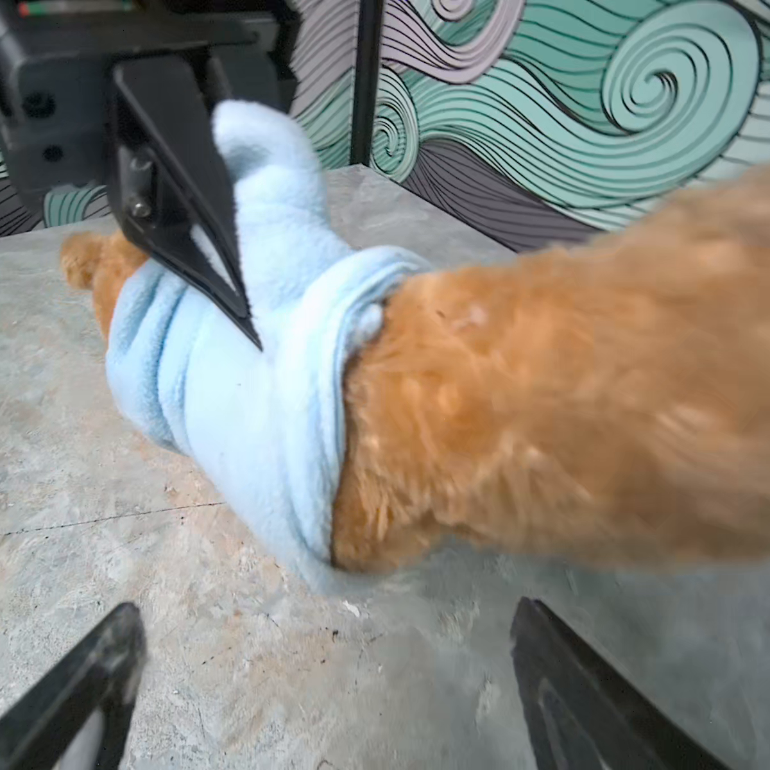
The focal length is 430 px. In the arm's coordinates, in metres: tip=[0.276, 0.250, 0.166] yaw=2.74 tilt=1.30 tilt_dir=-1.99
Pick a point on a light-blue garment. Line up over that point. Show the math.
Light-blue garment: at (231, 405)
Going straight down, the gripper lands at: (302, 768)
Offset right in the picture ≈ -0.026 m
Offset up in the picture ≈ 0.057 m
Picture right, in the arm's axes = (cos(yaw), sin(yaw)) = (cos(2.74), sin(2.74)) = (-0.920, 0.391)
Picture up, in the arm's axes = (-sin(yaw), cos(yaw)) = (-0.391, -0.920)
Move = offset right × picture right + offset up × picture up = -0.026 × (-0.920, 0.391) + 0.057 × (-0.391, -0.920) = (0.002, -0.063) m
New position = tip + move = (0.276, 0.250) + (0.002, -0.063) = (0.278, 0.187) m
Length of the move = √(0.002² + (-0.063)²) = 0.063 m
Already lined up (within 0.02 m)? 0.063 ≥ 0.02, so no
